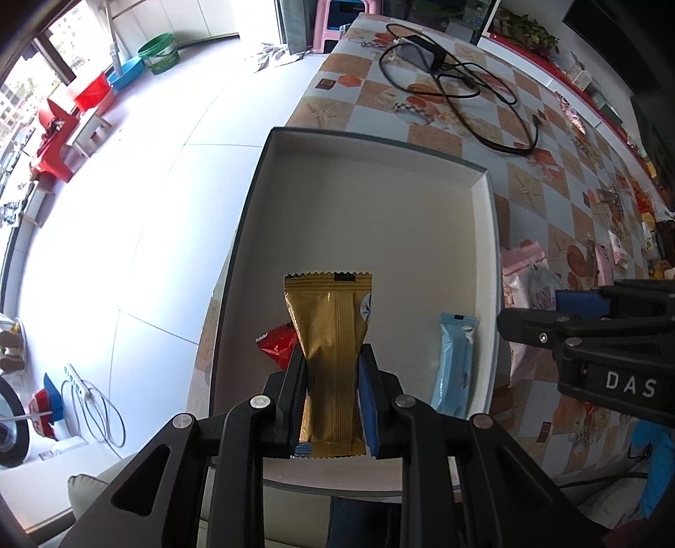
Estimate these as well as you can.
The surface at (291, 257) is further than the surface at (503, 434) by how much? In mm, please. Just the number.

157

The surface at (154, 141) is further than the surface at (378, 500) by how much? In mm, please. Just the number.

714

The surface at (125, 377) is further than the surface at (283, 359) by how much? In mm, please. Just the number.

540

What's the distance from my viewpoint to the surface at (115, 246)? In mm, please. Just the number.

801

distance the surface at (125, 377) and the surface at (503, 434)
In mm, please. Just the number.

1111

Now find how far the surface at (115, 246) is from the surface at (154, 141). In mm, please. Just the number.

552

